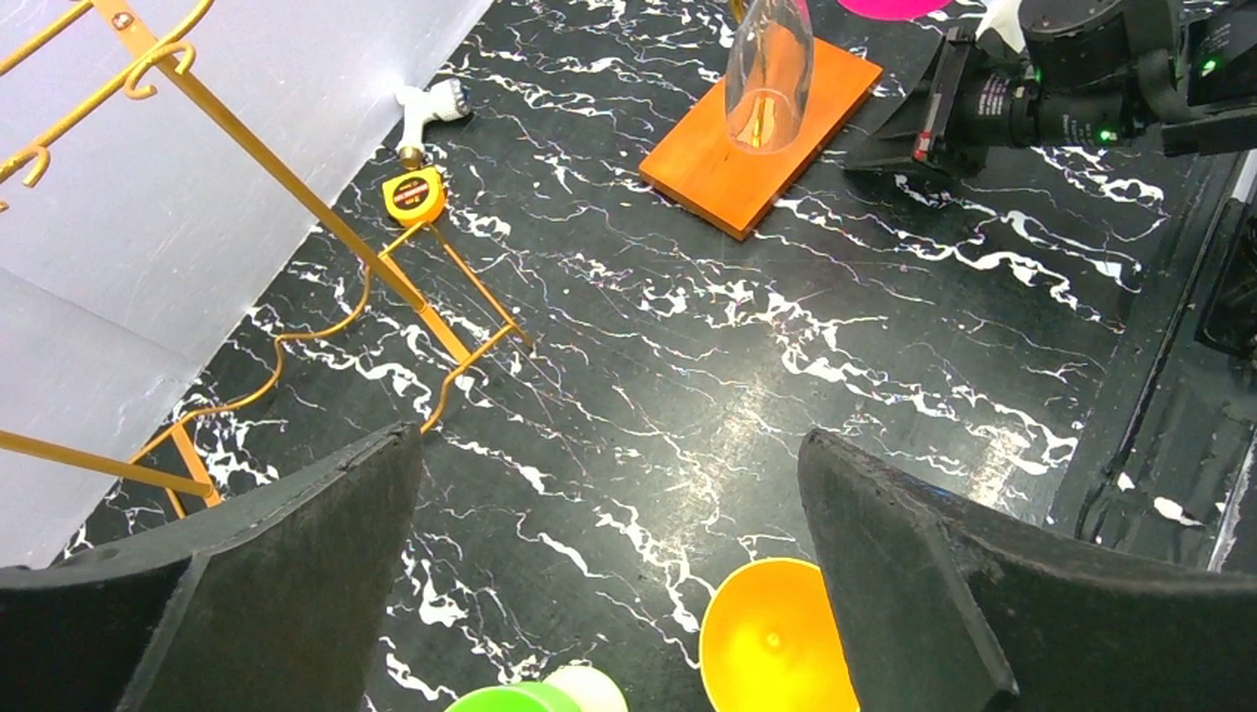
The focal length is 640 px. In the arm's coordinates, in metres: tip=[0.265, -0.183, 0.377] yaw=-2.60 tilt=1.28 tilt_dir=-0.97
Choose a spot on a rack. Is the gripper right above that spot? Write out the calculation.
Rack: at (159, 52)
Where the gripper would land: (695, 569)
Gap right in the image ~ -0.205 m
Gap up in the image ~ 0.189 m
Image right, in the arm's axes = (cos(yaw), sin(yaw)) = (cos(-2.60), sin(-2.60)) = (-0.857, -0.516)
Image up, in the arm's axes = (-sin(yaw), cos(yaw)) = (0.516, -0.857)
Move = gap right * image right + gap up * image up = -0.205 * (-0.857, -0.516) + 0.189 * (0.516, -0.857) = (0.273, -0.056) m
New position = tip + move = (0.265, -0.183) + (0.273, -0.056) = (0.538, -0.239) m
Distance to move = sqrt(0.273**2 + (-0.056)**2) = 0.279 m
Lined up (within 0.02 m)? 0.279 >= 0.02, so no
